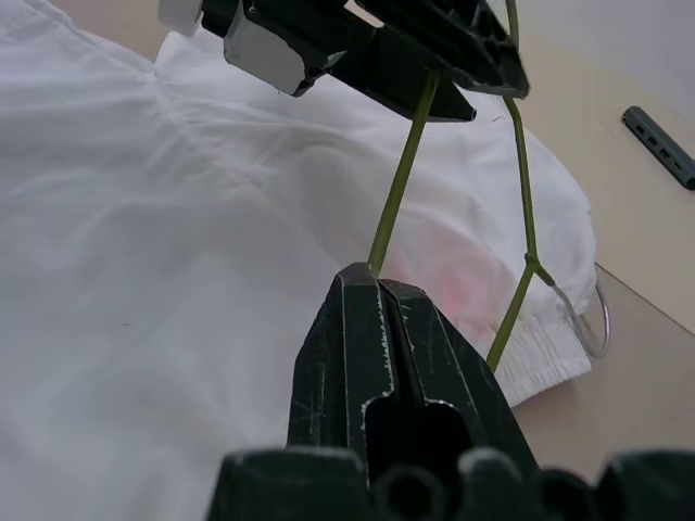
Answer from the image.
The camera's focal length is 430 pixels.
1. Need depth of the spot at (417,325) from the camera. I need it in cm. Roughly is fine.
7 cm
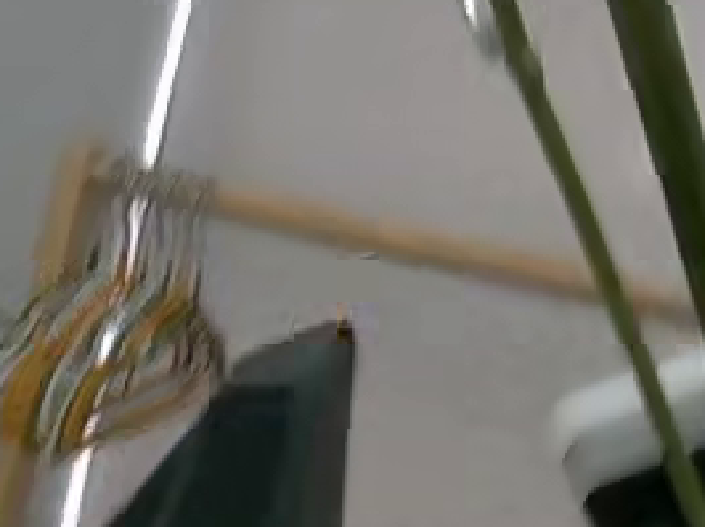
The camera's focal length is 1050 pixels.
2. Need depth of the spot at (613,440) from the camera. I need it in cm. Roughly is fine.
21 cm
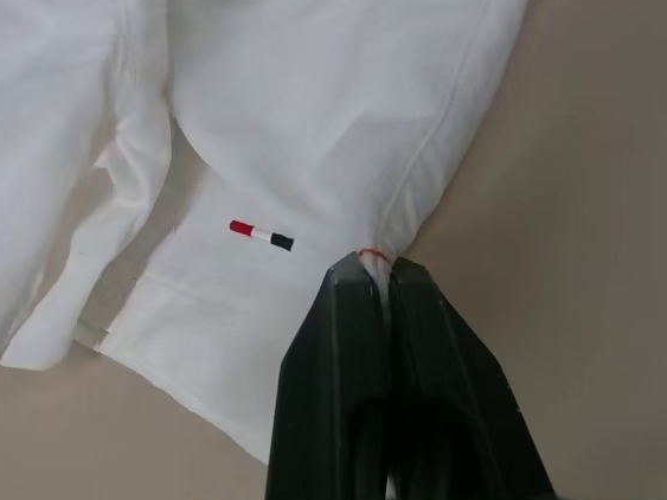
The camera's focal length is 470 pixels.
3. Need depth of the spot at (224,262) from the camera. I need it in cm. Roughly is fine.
14 cm
